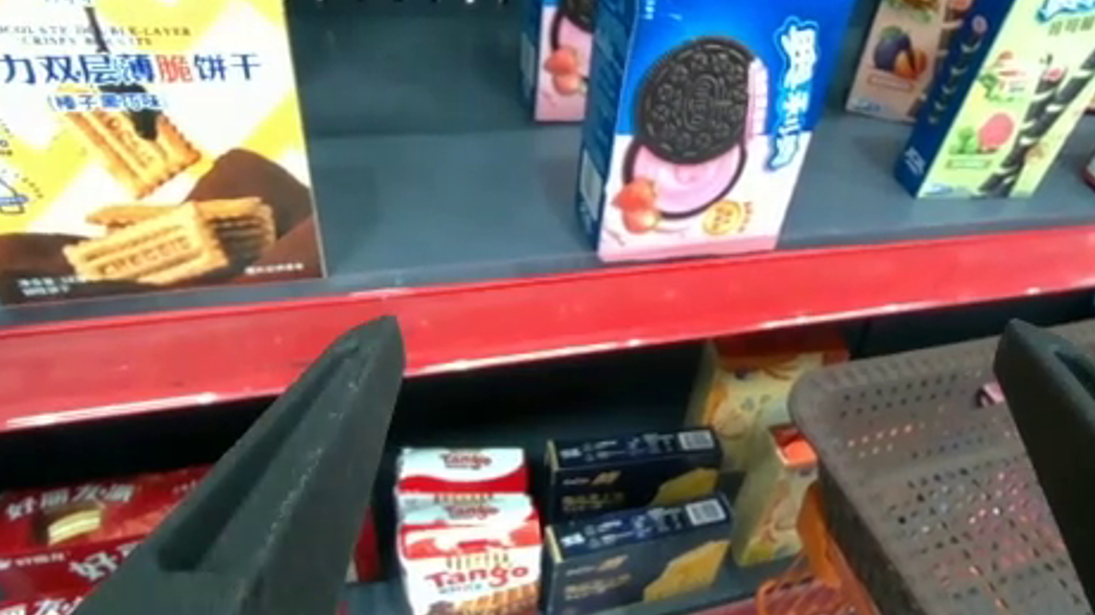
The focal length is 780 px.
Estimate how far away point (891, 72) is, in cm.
53.4
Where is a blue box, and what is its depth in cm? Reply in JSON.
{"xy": [725, 10], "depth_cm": 31.2}
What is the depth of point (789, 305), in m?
0.439
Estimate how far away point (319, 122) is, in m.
0.446
